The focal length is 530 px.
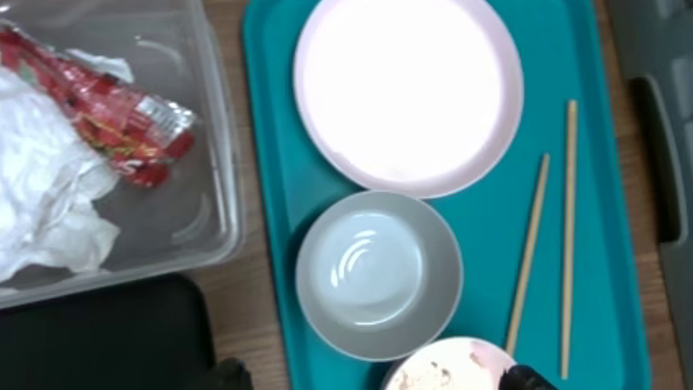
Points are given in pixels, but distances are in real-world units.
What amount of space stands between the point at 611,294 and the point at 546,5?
26.4 cm

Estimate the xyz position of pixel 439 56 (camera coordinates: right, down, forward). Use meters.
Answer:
(0.079, -0.116, 0.441)

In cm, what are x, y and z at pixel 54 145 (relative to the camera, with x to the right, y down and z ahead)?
(-19.3, -3.3, 36.4)

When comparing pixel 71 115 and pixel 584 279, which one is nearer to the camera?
pixel 71 115

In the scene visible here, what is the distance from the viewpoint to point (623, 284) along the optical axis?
45.2 cm

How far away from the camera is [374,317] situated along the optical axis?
41.5 centimetres

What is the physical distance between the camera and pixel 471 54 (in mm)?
443

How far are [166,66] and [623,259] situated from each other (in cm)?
40.8

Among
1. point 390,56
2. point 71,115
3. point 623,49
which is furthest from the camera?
point 623,49

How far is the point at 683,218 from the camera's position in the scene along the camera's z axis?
439mm

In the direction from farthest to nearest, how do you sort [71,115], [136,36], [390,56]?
[390,56] → [136,36] → [71,115]

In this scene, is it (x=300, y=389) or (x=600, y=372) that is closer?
(x=300, y=389)

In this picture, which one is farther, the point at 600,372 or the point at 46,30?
the point at 600,372

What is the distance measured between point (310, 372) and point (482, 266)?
0.163 m

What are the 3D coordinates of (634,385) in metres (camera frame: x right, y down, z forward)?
(0.252, 0.167, 0.446)

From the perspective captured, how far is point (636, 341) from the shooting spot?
1.463 ft

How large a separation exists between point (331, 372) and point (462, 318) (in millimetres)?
114

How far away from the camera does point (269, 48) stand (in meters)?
0.425

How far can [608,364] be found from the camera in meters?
0.453

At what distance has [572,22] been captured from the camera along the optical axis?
18.34 inches

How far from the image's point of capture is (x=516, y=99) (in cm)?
43.3

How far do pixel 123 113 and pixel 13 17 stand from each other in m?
0.085

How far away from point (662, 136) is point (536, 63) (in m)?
0.129
